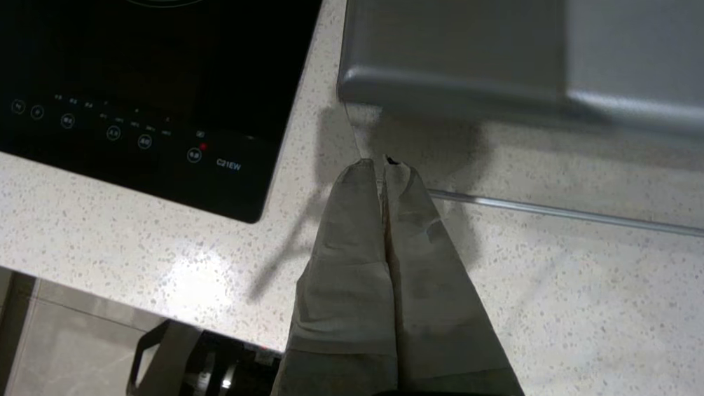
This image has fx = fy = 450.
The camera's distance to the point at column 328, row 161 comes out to 36.6 centimeters.
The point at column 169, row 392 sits 101.7 centimeters from the camera.
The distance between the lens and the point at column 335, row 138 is 36.7 centimeters.
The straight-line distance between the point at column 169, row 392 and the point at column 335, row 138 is 91.5 centimeters.
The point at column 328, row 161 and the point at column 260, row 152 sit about 5.6 centimeters from each other.
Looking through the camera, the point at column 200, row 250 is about 37.0 centimeters away.
